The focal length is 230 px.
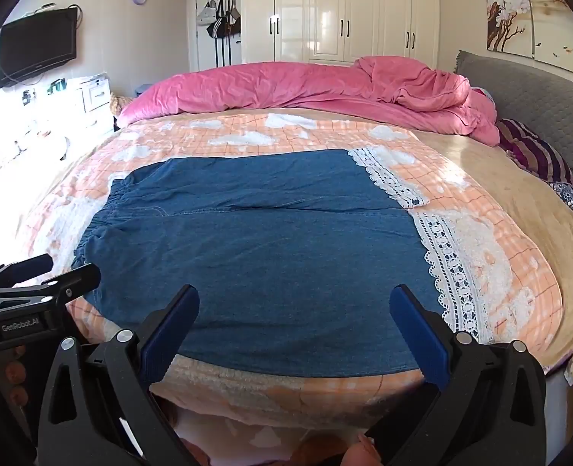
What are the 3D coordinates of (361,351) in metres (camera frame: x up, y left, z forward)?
(-0.101, -0.062, 0.173)

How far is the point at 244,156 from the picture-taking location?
0.46 meters

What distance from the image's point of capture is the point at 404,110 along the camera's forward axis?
2.303 feet

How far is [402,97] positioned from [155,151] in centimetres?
83.6

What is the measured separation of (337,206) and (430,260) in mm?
137

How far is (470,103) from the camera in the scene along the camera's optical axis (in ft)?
2.28

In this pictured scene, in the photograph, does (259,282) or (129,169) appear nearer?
(259,282)

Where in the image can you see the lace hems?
[444, 263]

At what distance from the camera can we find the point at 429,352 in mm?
65

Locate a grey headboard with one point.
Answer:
(539,103)

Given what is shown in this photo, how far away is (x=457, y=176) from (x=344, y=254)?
38.8cm

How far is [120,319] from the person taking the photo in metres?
0.18

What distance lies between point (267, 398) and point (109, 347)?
16.2 centimetres

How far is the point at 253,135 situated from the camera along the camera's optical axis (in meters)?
0.55

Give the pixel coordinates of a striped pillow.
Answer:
(535, 152)

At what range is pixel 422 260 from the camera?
231 mm

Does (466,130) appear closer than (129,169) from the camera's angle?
No

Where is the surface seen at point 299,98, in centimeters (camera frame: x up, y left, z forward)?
(52.5, -5.1, 81.0)

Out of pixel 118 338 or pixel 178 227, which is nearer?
pixel 118 338

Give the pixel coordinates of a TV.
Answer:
[37, 46]

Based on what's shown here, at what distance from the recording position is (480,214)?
1.016ft
